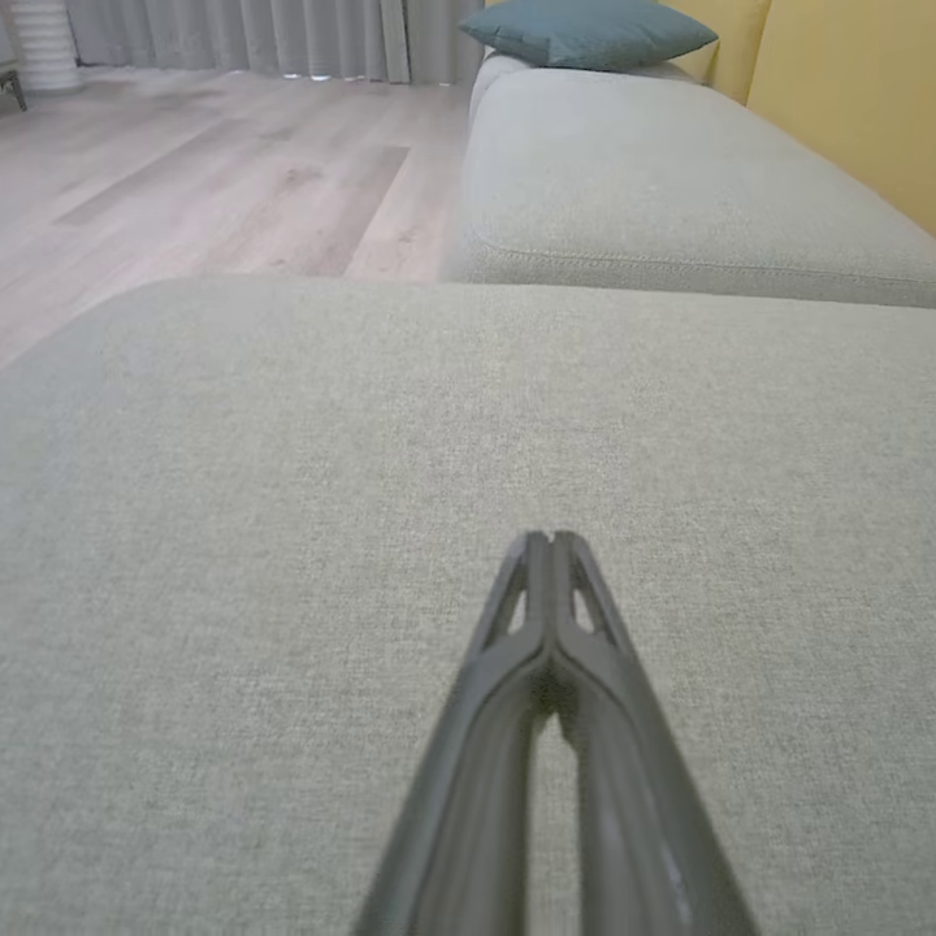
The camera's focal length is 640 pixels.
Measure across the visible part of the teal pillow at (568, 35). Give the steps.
Real size ≈ 61.3 cm
Endpoints: (471, 35), (716, 35)
Size in the image = 716 - 471 = 245 px
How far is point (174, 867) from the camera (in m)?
0.159
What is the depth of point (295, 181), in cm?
178.9
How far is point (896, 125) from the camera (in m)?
0.859
